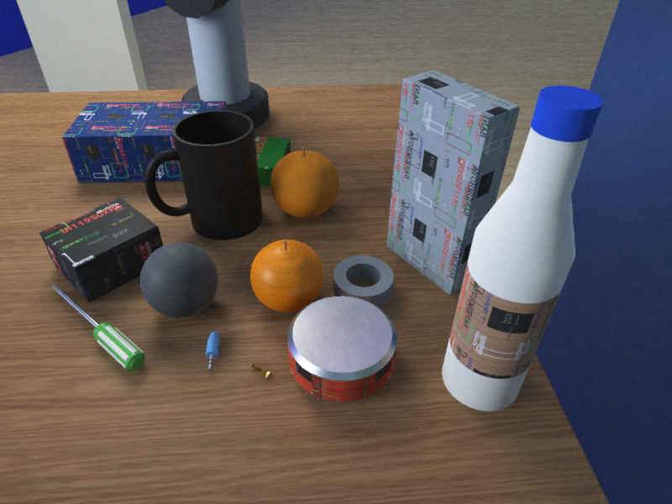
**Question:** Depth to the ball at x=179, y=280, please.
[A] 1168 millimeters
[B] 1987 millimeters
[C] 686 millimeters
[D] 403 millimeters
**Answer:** D

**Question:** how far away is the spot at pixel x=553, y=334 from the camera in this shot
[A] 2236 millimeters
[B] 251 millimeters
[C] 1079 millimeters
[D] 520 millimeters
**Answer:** C

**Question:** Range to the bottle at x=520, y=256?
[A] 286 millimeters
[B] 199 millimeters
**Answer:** A

